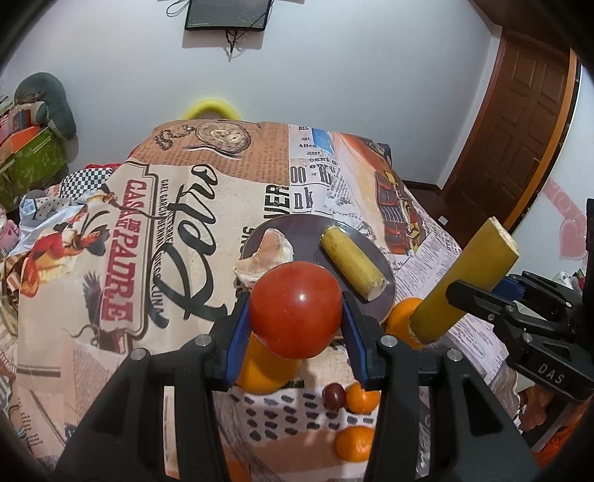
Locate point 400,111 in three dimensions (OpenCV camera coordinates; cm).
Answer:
(72.4, -90.6, 131.5)

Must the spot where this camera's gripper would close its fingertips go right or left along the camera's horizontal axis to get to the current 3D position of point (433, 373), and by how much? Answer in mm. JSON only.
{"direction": "right", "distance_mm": 48}

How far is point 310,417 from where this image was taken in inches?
6.13

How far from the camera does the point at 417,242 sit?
0.366 metres

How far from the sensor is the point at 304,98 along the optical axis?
1126mm

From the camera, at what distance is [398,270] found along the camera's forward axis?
1.024ft

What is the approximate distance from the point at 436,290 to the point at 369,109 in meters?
1.476

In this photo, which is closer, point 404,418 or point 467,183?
point 404,418

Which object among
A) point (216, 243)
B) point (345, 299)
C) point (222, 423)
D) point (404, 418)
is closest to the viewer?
point (404, 418)

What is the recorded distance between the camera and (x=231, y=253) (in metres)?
0.274

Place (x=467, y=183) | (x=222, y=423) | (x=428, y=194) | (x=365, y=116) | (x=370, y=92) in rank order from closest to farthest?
(x=222, y=423)
(x=370, y=92)
(x=365, y=116)
(x=467, y=183)
(x=428, y=194)

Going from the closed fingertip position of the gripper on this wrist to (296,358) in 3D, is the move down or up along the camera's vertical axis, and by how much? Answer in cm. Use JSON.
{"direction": "down", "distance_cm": 2.2}

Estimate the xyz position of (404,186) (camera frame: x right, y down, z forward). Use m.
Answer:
(0.281, -0.139, 0.543)

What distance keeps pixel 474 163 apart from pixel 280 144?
77.34 inches

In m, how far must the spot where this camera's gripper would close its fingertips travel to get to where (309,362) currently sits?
0.110

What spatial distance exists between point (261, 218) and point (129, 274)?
20.4 centimetres

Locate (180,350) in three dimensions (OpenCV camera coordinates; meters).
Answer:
(-0.042, 0.040, 0.068)

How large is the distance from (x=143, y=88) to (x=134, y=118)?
179mm

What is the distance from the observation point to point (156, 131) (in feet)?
1.401

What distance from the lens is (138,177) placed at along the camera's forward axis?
0.315m

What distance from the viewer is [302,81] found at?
1048 mm

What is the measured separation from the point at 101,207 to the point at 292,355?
1.067ft

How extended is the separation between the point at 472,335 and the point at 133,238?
0.491 m

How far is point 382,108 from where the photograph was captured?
128.0 cm

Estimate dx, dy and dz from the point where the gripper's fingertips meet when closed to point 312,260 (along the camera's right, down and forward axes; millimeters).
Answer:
(19, -8, 160)

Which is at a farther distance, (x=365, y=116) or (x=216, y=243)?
(x=365, y=116)
